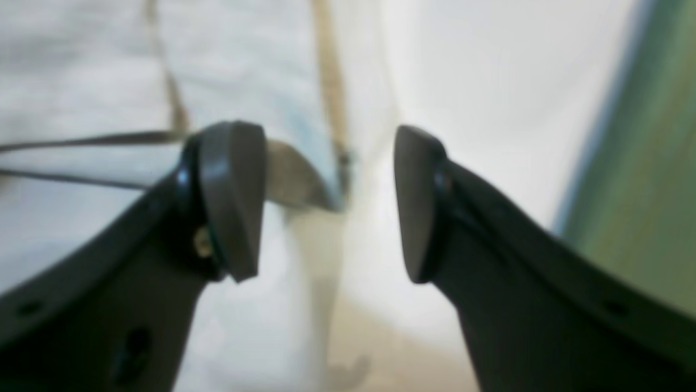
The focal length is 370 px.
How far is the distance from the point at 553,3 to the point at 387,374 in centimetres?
16.9

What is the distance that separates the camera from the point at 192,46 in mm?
119

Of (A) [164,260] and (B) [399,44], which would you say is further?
(B) [399,44]

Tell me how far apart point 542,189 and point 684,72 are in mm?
80

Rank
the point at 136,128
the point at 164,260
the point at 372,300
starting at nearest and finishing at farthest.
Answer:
the point at 164,260
the point at 136,128
the point at 372,300

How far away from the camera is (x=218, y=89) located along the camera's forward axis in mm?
125

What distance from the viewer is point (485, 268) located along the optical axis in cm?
7.6

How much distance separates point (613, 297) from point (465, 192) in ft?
0.107

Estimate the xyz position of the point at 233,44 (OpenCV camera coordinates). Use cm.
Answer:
(-3.8, -5.1, 12.1)

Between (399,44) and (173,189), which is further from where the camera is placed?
(399,44)

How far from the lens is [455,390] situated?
0.186 metres

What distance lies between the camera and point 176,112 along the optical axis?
12.3cm

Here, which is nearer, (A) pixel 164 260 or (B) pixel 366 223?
(A) pixel 164 260

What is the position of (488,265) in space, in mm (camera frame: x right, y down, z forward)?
(27, 13, 75)

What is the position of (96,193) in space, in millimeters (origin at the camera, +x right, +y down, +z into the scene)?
(-87, -1, 125)

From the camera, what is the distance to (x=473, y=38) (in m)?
0.141

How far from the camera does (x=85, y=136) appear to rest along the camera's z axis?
4.62 inches

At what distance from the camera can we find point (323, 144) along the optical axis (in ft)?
0.451

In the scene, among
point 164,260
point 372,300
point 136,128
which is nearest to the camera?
point 164,260

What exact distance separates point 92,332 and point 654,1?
21.6cm

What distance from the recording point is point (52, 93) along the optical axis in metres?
0.113
